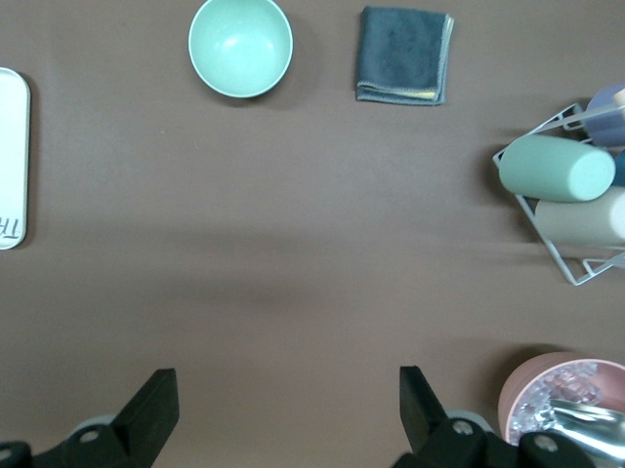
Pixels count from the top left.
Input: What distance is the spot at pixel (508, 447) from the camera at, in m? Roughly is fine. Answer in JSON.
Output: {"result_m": 0.10}
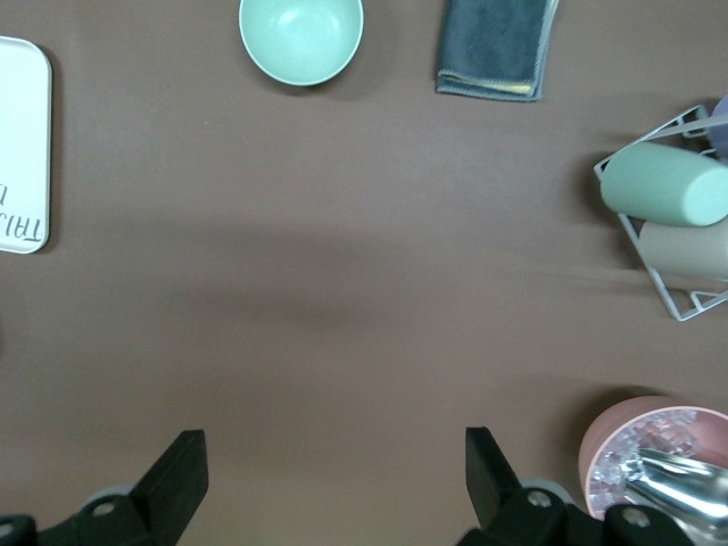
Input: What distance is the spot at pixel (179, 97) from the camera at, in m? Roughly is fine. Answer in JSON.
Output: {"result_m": 0.54}
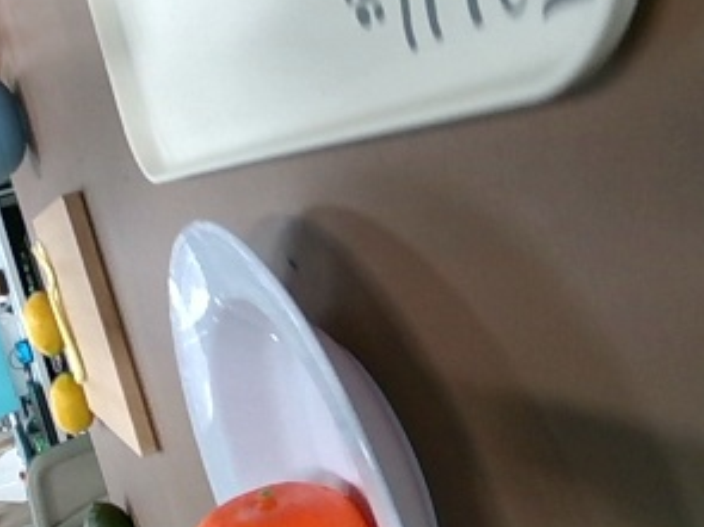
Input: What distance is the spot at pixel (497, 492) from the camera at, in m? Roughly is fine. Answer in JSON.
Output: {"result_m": 0.27}
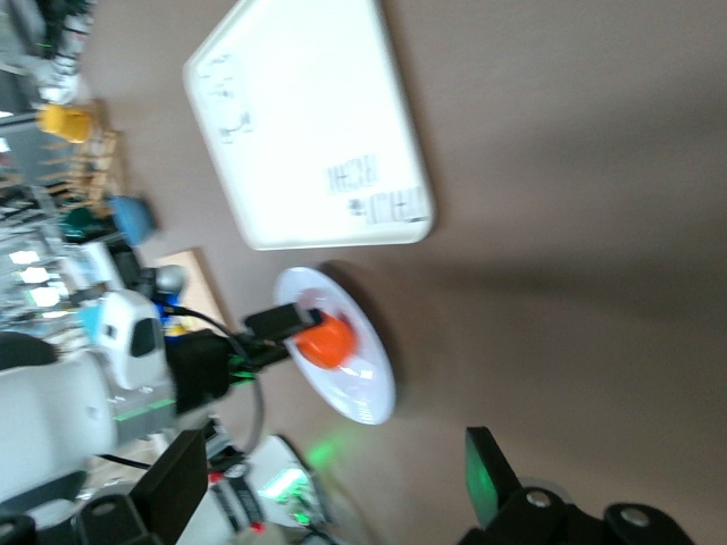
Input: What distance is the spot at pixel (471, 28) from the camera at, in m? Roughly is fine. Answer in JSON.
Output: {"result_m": 0.29}
